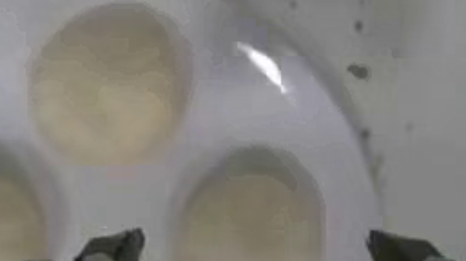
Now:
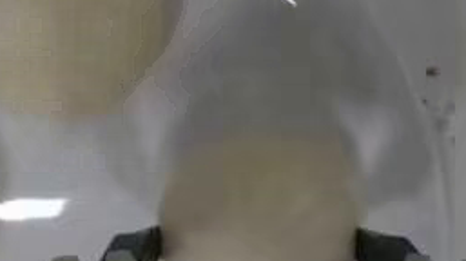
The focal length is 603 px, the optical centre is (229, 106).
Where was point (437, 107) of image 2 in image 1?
[372, 159]
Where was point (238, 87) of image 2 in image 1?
[234, 144]
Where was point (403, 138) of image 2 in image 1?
[350, 179]
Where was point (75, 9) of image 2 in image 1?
[121, 89]
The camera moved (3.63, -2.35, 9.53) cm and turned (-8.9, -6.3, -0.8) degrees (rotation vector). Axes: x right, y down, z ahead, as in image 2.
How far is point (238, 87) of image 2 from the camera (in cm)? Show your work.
In image 1: (234, 144)
Lens distortion: small
With the camera's turn undone = (234, 144) rotated by (8.9, 6.3, 0.8) degrees = (301, 51)
Disparity in x = 301 − 238 = 63 px
Pixels from centre = 301 − 229 = 72 px
Depth = (focal length × move right − pixels from centre × move ahead) ÷ disparity = (603 × 3.63 − 72 × 9.53) ÷ 63 = (2188.89 − 686.16) ÷ 63 = 1502.73 ÷ 63 = 23.9 cm
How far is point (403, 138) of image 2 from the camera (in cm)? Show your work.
In image 1: (350, 179)
Lens distortion: small
With the camera's turn undone = (350, 179) rotated by (8.9, 6.3, 0.8) degrees = (419, 88)
Disparity in y = 88 − 138 = -50 px
Pixels from centre = 88 − 106 = -18 px
Depth = (focal length × move down − pixels from centre × move ahead) ÷ disparity = (603 × (-2.35) − (-18) × 9.53) ÷ (-50) = (-1417.05 − (-171.54)) ÷ (-50) = -1245.51 ÷ (-50) = 24.9 cm
